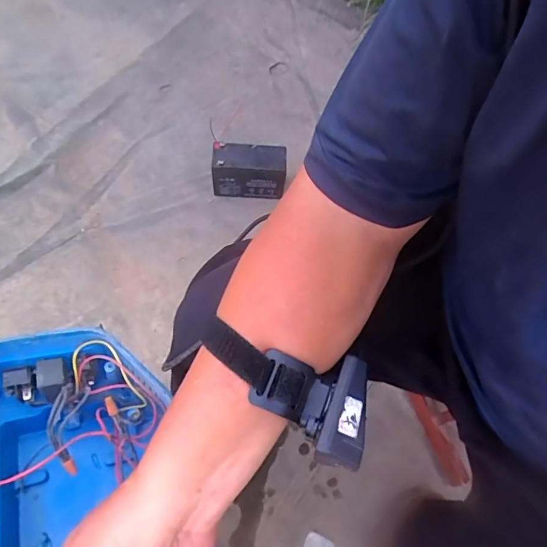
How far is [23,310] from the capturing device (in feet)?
2.64

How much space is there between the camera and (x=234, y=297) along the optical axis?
28.6 centimetres

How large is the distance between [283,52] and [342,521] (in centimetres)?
103.4

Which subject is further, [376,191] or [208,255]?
[208,255]

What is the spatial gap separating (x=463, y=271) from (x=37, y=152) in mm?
976

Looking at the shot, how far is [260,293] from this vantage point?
0.28 meters

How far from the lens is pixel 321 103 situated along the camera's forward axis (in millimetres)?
1043

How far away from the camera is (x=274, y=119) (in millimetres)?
1013

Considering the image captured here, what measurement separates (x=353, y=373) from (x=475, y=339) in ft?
0.29

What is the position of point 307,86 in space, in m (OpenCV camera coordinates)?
(0.084, -0.453, 1.052)

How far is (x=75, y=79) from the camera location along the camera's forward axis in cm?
106.6

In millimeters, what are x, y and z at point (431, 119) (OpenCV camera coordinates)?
(76, -74, 206)

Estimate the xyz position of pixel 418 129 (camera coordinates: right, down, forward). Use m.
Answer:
(0.072, -0.071, 0.213)

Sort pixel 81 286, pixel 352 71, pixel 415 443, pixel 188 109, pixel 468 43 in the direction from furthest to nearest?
pixel 188 109 → pixel 81 286 → pixel 415 443 → pixel 352 71 → pixel 468 43

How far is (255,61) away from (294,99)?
128 millimetres

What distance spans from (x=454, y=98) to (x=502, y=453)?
28.9 centimetres

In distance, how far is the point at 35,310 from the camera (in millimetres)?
803

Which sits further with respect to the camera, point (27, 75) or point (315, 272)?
point (27, 75)

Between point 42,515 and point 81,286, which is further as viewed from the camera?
point 81,286

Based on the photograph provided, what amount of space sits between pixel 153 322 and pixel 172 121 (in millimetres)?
471

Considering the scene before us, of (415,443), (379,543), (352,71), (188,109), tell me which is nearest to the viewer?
(352,71)

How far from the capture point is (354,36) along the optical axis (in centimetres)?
110.2

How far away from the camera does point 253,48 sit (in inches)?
41.41
